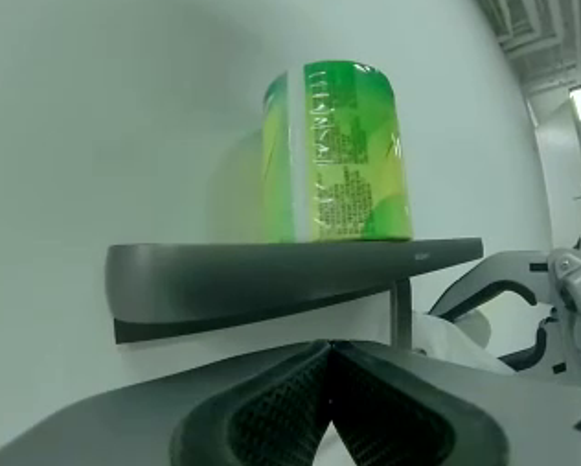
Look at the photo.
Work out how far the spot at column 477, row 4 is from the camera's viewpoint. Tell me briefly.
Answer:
Along the camera's viewing axis, the spot at column 477, row 4 is 115.6 cm out.
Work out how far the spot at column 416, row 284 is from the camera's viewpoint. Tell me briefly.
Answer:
Along the camera's viewing axis, the spot at column 416, row 284 is 32.4 cm out.
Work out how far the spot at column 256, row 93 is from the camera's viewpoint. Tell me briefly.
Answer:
Along the camera's viewing axis, the spot at column 256, row 93 is 20.6 cm out.
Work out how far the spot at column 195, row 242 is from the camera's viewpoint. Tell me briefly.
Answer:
Along the camera's viewing axis, the spot at column 195, row 242 is 17.4 cm out.
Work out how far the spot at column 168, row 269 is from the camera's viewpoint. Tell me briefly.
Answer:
Along the camera's viewing axis, the spot at column 168, row 269 is 7.1 cm out.
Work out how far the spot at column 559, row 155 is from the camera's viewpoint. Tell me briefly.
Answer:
Along the camera's viewing axis, the spot at column 559, row 155 is 216.7 cm out.
